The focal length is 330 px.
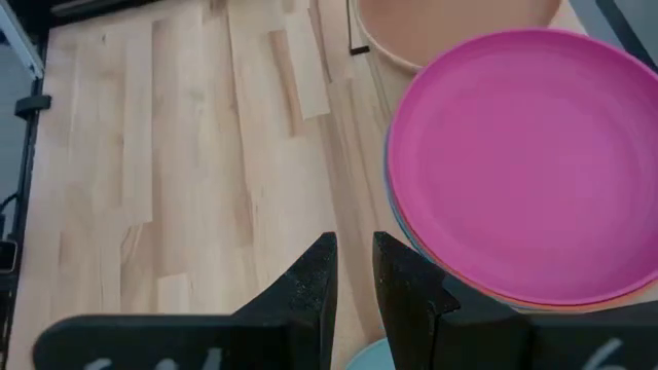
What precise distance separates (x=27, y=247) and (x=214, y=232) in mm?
277

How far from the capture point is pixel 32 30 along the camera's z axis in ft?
1.929

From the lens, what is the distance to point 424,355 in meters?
0.066

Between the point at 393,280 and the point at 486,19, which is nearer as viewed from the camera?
the point at 393,280

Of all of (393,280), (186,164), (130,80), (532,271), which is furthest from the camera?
(130,80)

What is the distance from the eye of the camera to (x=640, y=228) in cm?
21.5

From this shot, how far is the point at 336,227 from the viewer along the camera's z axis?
17.18 inches

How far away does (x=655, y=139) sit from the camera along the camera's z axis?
0.226m

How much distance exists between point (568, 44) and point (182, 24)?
1.865ft

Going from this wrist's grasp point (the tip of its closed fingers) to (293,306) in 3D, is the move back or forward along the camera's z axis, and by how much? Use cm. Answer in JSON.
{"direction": "back", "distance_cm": 4.9}

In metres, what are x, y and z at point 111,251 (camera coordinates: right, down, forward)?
(-0.296, 0.091, 0.458)

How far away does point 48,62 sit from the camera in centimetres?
57.9

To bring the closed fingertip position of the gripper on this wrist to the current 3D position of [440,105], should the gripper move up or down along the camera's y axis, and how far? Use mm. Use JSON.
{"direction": "up", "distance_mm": 79}

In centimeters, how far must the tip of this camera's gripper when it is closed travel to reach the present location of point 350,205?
33.5

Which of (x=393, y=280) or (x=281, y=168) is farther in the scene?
(x=281, y=168)

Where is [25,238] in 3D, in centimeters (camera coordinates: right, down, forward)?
(-43.4, 7.7, 47.7)

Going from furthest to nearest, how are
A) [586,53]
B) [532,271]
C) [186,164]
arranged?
[186,164] > [586,53] > [532,271]

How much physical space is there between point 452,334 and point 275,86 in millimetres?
502

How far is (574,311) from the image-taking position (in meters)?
0.208

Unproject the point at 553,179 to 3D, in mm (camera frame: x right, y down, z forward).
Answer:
(160, -4, 233)

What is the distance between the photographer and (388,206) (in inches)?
17.26

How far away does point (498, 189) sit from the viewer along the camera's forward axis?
23.2cm

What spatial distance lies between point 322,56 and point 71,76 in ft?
1.412

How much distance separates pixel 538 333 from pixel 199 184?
0.485 metres

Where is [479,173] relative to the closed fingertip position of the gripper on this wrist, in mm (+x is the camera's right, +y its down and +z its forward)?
(98, -27, 127)

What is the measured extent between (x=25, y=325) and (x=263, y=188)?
359mm
